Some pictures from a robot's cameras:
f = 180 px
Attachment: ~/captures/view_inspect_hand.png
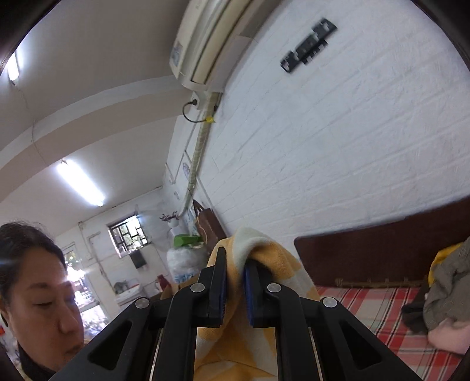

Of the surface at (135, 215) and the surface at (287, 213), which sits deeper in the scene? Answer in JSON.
{"result": "surface at (135, 215)"}
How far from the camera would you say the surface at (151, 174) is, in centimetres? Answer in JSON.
{"result_cm": 208}
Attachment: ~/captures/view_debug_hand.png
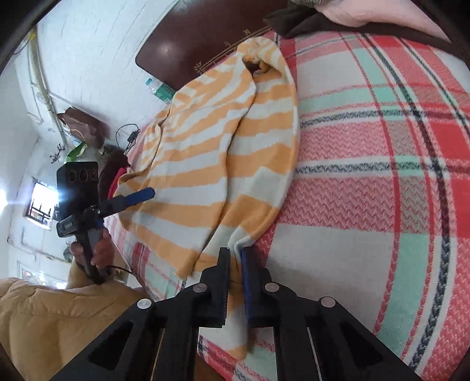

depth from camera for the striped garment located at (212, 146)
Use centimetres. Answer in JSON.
{"result_cm": 22}
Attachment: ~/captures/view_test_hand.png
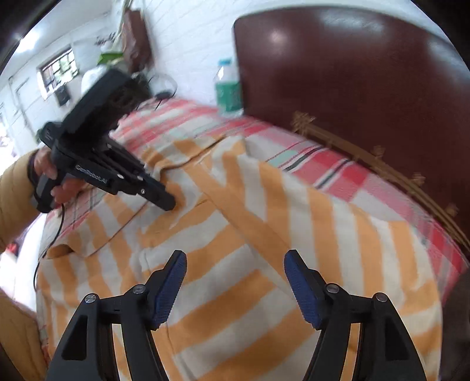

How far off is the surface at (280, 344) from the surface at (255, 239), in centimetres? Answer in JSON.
{"result_cm": 10}
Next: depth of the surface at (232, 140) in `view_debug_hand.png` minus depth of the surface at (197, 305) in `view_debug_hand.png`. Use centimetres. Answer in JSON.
{"result_cm": 12}
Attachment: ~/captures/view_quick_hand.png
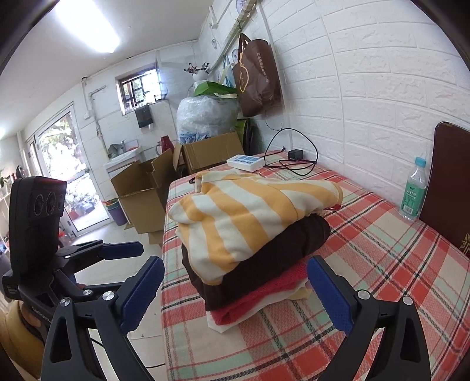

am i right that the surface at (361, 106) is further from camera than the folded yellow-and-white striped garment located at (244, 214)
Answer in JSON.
{"result": true}
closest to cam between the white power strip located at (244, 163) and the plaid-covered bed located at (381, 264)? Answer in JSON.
{"result": "plaid-covered bed"}
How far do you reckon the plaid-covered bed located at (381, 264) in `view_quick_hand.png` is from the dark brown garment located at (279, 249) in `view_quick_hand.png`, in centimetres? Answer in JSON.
{"result_cm": 20}
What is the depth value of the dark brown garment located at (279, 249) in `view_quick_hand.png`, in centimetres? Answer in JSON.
{"result_cm": 21}
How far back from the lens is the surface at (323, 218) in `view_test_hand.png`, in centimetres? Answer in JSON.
{"result_cm": 17}
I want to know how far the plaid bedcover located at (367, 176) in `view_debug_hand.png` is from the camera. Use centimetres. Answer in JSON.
{"result_cm": 9}
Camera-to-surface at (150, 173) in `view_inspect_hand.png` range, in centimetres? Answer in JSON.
{"result_cm": 201}
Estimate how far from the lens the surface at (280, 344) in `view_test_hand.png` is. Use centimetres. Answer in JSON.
{"result_cm": 10}
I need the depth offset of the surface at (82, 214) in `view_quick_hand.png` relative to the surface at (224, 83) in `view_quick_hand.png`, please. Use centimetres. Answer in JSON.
{"result_cm": 95}
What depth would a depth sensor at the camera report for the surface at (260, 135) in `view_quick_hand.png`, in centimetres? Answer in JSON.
{"result_cm": 108}
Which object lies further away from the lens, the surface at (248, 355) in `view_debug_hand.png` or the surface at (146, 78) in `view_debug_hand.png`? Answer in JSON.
{"result": "surface at (146, 78) in `view_debug_hand.png`"}
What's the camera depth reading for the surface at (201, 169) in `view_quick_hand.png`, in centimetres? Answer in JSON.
{"result_cm": 104}
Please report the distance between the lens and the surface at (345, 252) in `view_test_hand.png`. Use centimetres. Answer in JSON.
{"result_cm": 14}
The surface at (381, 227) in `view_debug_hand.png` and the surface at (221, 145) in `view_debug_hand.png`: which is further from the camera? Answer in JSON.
{"result": "surface at (221, 145) in `view_debug_hand.png`"}
